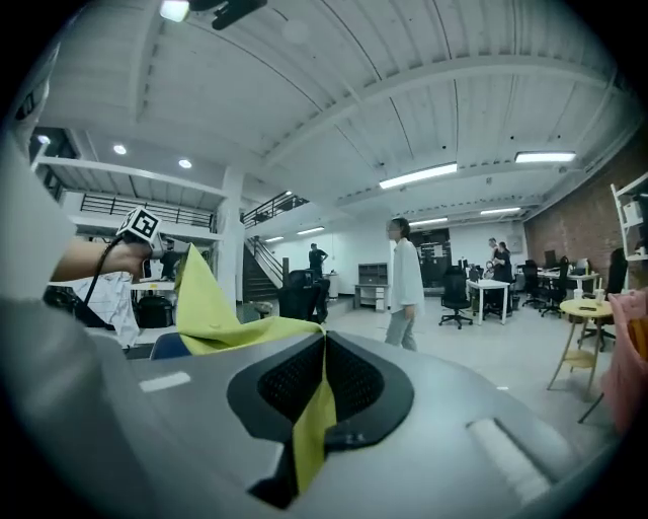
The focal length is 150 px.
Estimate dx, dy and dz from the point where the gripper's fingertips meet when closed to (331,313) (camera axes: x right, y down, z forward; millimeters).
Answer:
(82, 1182, 3149)

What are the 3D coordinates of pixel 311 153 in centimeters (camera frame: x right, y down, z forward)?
(-24.7, -152.7, 197.7)

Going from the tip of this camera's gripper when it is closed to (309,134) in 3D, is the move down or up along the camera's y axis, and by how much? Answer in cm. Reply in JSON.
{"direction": "up", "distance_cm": 142.8}

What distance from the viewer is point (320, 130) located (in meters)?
1.375

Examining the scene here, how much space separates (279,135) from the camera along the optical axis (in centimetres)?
158.8

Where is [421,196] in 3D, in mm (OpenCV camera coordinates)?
(2156, -1424, 3064)

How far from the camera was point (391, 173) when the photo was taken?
2.385 metres

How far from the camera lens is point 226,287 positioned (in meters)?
1.483

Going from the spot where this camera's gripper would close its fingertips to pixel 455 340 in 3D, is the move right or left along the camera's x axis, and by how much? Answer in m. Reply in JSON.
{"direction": "right", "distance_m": 1.847}

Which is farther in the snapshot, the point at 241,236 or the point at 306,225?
the point at 306,225

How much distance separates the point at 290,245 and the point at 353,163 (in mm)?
4404

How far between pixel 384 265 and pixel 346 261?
1149 millimetres

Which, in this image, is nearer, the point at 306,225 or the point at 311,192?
the point at 311,192

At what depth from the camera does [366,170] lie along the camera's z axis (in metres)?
2.370

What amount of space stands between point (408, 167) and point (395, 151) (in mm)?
497

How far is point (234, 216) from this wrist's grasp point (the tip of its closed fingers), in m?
1.978

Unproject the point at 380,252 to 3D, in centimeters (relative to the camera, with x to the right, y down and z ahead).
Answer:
(139.9, -13.3, 398.2)

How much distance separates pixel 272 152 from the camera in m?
1.806

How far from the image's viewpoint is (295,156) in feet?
6.648

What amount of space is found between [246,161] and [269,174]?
41.9cm

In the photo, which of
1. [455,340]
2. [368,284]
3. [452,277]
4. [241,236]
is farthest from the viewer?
[368,284]

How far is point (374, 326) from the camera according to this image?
2654 mm

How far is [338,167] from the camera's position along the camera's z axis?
2.316 m

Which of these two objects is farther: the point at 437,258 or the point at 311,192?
the point at 437,258

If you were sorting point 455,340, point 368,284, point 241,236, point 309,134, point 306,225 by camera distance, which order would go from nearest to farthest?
point 309,134, point 455,340, point 241,236, point 368,284, point 306,225

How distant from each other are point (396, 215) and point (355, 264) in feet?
6.343

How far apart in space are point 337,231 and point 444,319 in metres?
3.715
